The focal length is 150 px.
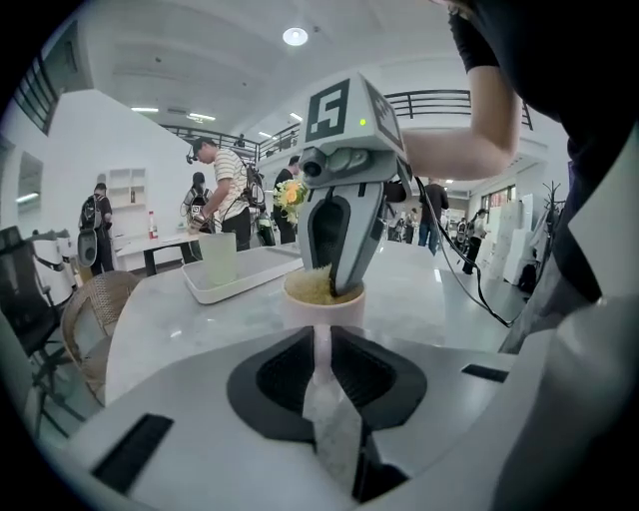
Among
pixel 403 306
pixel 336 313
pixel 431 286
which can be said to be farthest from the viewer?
pixel 431 286

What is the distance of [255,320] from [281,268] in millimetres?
173

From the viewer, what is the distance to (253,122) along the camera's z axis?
3.827 m

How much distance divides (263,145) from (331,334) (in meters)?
6.374

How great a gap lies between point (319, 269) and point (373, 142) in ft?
0.368

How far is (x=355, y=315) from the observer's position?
124 millimetres

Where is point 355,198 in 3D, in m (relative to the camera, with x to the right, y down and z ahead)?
(0.030, -0.048, 0.122)

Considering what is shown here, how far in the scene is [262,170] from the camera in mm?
4523

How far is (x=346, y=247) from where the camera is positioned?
0.123 m

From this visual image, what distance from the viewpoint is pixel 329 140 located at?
0.106 meters

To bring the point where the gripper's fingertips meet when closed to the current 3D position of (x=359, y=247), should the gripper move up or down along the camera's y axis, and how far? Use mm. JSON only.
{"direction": "up", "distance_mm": 59}

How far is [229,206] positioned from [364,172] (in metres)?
1.264

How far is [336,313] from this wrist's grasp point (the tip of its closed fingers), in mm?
9

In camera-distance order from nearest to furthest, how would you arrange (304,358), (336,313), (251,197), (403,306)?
(304,358)
(336,313)
(403,306)
(251,197)

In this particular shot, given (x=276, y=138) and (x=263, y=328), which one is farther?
(x=276, y=138)

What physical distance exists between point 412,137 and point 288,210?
51.5 centimetres

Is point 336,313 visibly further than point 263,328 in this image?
No

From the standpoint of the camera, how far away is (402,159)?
4.46 inches

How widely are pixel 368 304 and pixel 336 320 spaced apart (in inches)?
6.82

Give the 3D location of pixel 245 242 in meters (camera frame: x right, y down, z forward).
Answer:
(-0.643, -0.105, 1.204)

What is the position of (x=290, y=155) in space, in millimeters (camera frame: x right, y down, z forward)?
(-867, -2829, 3796)

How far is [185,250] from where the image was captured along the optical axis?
3.396 feet

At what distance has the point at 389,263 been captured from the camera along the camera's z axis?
19.10 inches

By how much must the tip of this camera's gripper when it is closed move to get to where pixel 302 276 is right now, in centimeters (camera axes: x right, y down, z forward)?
(-2.4, -3.4, 1.6)

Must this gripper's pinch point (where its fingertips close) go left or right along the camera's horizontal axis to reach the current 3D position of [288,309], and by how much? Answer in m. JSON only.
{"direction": "left", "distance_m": 0.036}

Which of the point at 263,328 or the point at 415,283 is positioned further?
the point at 415,283

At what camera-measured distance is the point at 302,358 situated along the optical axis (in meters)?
0.086
